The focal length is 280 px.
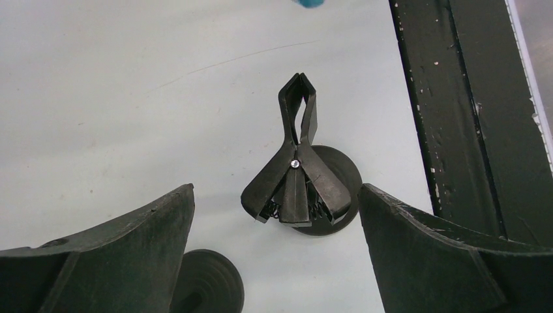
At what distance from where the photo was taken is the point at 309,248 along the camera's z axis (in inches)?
13.57

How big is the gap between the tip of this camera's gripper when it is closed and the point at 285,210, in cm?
1.9

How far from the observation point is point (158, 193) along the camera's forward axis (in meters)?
0.39

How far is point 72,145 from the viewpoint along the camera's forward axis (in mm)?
423

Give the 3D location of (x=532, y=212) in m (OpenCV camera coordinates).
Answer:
(0.274, 0.060, 0.300)

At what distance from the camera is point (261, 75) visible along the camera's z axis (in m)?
0.38

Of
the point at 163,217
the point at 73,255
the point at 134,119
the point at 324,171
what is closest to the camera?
the point at 73,255

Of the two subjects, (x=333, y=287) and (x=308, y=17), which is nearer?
(x=333, y=287)

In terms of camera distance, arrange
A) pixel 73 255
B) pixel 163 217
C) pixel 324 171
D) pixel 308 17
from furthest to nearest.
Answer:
1. pixel 308 17
2. pixel 324 171
3. pixel 163 217
4. pixel 73 255

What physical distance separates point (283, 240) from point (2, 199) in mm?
450

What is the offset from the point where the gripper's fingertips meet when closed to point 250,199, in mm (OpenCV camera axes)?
(-12, 1, -16)

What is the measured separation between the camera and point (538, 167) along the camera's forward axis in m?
0.30

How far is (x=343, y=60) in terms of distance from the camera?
36.0 centimetres

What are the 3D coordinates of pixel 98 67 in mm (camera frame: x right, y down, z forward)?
(-278, -138, 428)

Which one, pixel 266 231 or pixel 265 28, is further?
pixel 265 28

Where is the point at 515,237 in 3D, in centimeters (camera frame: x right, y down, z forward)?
(25.7, 8.8, 30.1)

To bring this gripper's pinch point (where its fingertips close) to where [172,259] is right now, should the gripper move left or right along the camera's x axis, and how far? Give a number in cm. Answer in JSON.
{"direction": "left", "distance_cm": 4.3}

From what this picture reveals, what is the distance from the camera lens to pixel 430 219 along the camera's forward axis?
0.312 ft

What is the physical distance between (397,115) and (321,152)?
4.03 inches

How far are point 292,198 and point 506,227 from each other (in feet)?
0.99

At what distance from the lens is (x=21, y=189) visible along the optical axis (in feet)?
1.42

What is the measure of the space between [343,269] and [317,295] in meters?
0.04

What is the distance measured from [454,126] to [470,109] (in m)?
0.03

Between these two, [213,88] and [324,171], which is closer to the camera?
[324,171]

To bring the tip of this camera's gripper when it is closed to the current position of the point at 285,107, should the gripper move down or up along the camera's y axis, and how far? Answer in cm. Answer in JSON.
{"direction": "up", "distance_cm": 4.4}

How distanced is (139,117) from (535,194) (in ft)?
1.65

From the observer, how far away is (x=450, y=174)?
0.32 m
